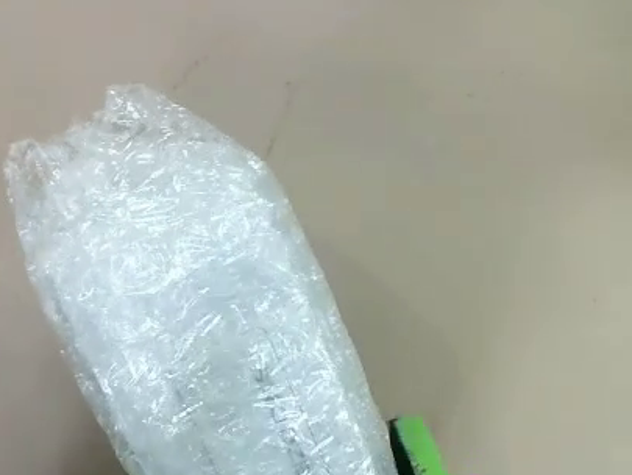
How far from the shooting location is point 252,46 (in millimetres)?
186

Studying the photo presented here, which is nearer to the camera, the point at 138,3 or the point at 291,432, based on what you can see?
the point at 291,432

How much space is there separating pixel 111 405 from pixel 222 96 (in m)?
0.115

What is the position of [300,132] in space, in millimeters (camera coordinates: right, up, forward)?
(-5, 36, 189)

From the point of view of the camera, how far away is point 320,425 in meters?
0.108

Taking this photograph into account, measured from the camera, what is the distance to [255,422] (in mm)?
105

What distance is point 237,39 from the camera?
0.185 m

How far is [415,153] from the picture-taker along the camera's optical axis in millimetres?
195

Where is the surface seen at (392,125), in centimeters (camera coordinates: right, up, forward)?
(2.7, 3.9, 19.4)

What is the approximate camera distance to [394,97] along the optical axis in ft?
0.635

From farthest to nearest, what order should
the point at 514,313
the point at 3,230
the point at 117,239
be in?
1. the point at 514,313
2. the point at 3,230
3. the point at 117,239

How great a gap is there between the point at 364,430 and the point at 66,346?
64 mm

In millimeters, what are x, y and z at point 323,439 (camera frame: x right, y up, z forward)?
(2, -40, 108)

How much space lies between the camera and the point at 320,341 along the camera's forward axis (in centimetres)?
10.9

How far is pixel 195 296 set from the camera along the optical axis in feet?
0.340

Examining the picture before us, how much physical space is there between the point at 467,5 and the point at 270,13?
74 mm

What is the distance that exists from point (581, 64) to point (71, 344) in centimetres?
20.8

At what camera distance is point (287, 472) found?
0.107 metres

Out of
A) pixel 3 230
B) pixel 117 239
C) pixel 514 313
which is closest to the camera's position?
pixel 117 239

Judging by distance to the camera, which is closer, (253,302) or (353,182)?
(253,302)

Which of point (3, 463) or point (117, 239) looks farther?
point (3, 463)

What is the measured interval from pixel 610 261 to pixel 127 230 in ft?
0.622

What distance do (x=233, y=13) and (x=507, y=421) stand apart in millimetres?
182
